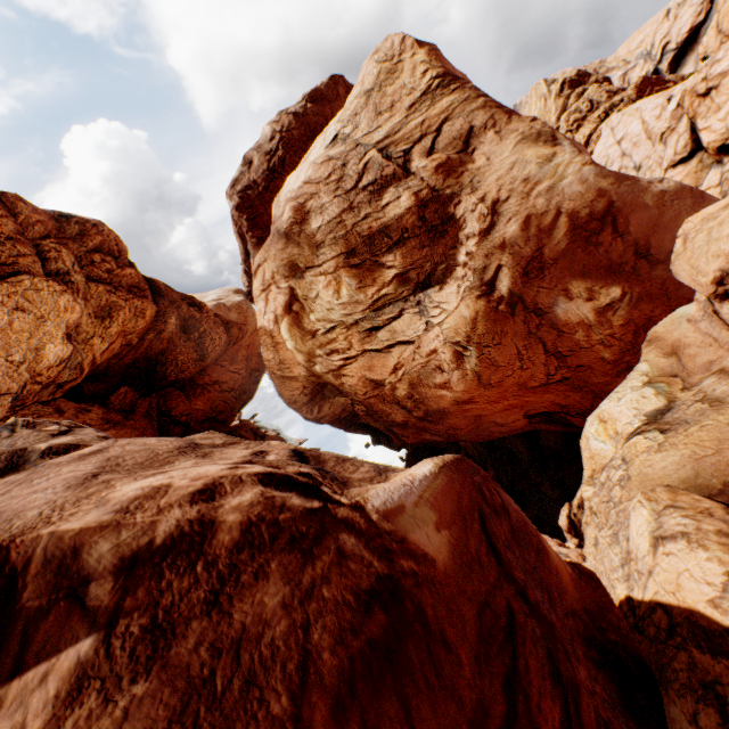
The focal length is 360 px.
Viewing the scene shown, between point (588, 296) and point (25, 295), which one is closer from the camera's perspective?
point (588, 296)

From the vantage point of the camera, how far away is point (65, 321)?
22.9m

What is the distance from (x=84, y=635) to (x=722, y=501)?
1232cm

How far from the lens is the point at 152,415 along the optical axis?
3600 cm

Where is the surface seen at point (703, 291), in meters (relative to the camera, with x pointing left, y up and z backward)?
(-9.39, 2.04, -10.10)

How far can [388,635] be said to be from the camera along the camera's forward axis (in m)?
3.28

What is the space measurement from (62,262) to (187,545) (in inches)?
1177

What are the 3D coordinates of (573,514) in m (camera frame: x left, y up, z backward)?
(-9.45, -6.77, -16.48)

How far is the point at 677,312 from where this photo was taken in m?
13.0

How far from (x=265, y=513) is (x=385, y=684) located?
182cm

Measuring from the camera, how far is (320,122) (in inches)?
1740

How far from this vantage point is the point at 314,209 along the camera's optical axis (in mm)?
23375

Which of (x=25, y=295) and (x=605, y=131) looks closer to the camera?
(x=25, y=295)

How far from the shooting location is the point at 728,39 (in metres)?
59.3

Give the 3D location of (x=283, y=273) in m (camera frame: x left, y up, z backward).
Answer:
(5.47, 6.08, -24.48)

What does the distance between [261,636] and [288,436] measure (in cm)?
6138

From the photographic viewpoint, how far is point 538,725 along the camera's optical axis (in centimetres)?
346

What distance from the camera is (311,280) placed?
23766 mm

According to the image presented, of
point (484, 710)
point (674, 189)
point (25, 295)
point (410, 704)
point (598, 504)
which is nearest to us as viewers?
point (410, 704)

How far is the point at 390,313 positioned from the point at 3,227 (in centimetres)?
2424

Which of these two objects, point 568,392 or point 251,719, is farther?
point 568,392

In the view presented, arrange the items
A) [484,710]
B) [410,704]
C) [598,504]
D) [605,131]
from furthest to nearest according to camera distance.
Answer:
[605,131], [598,504], [484,710], [410,704]

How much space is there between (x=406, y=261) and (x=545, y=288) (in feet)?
25.0
